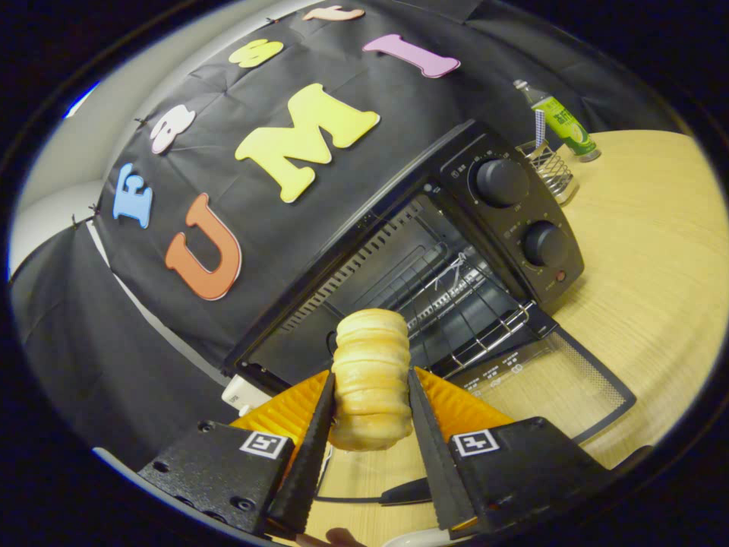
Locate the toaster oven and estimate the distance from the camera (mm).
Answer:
(413, 251), 378 mm

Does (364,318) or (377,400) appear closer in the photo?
(377,400)

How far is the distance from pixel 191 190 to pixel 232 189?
205mm

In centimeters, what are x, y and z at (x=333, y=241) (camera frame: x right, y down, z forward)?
(-2.1, -2.5, 16.8)

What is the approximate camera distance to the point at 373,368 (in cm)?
12.6

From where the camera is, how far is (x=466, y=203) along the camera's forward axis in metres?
0.147

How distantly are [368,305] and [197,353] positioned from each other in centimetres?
77.3

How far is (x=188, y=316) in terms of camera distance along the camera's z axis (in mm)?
719

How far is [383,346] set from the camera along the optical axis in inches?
5.52

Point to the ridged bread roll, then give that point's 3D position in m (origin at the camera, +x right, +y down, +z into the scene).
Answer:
(371, 376), at (0.003, 0.063, 0.122)

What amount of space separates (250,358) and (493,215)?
259 millimetres

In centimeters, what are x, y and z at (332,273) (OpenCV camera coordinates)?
(-2.3, 0.0, 17.7)

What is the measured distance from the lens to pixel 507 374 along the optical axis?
0.173 meters

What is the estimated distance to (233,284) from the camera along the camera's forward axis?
2.170ft

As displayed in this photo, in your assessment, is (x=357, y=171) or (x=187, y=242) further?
(x=187, y=242)

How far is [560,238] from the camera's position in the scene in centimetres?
13.9

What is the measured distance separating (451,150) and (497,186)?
0.041m

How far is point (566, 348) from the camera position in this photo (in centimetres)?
14.2

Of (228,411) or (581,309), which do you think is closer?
(581,309)
